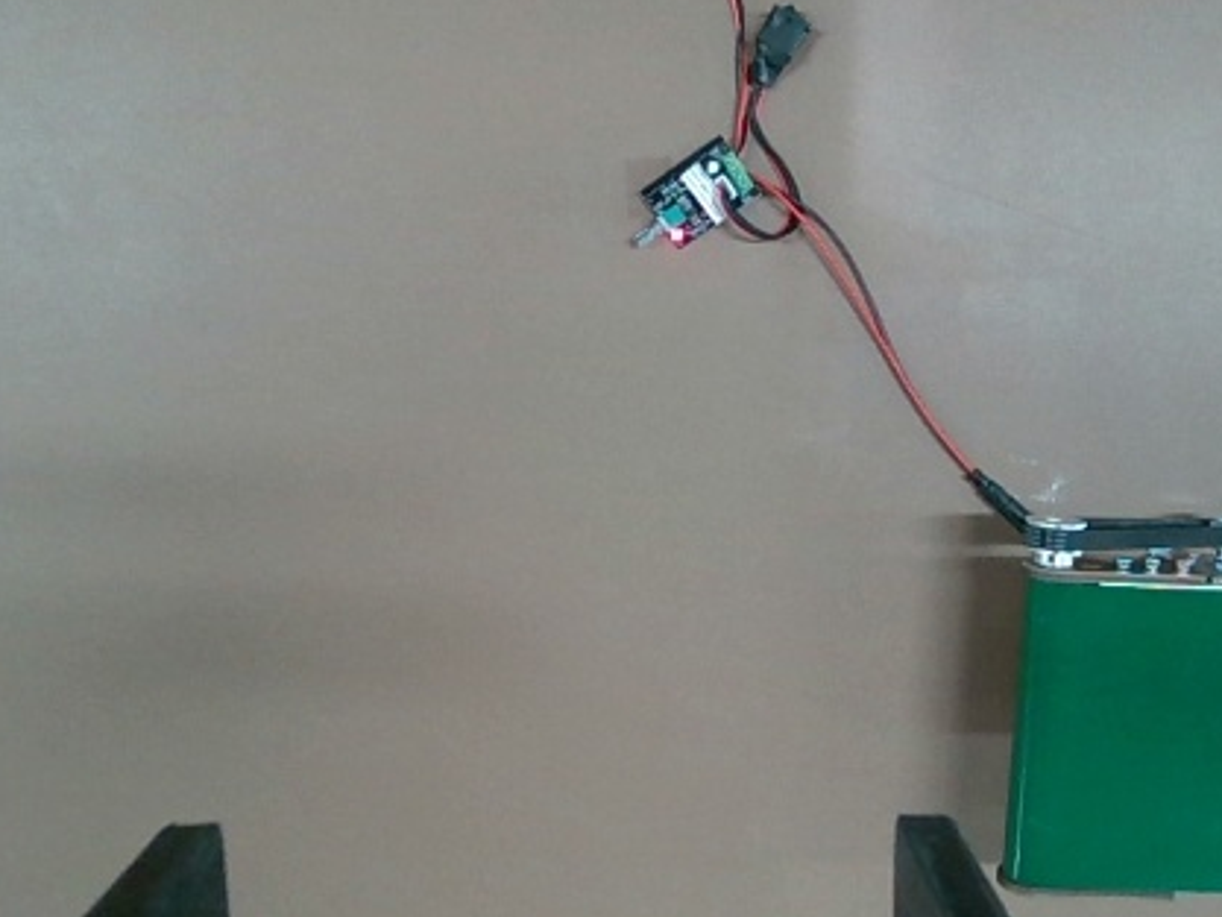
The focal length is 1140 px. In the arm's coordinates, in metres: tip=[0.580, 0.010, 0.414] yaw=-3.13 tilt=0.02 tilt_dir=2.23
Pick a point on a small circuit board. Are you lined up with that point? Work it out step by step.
Small circuit board: at (698, 203)
Going straight down, the gripper lands at: (610, 453)
Offset right in the image ≈ 0.046 m
Offset up in the image ≈ 0.125 m
Image right, in the arm's axes = (cos(yaw), sin(yaw)) = (cos(-3.13), sin(-3.13)) = (-1.000, -0.012)
Image up, in the arm's axes = (-sin(yaw), cos(yaw)) = (0.012, -1.000)
Move = offset right × image right + offset up × image up = 0.046 × (-1.000, -0.012) + 0.125 × (0.012, -1.000) = (-0.044, -0.126) m
New position = tip + move = (0.580, 0.010) + (-0.044, -0.126) = (0.536, -0.116) m
Length of the move = √((-0.044)² + (-0.126)²) = 0.133 m
Lined up (within 0.02 m)? 0.133 ≥ 0.02, so no
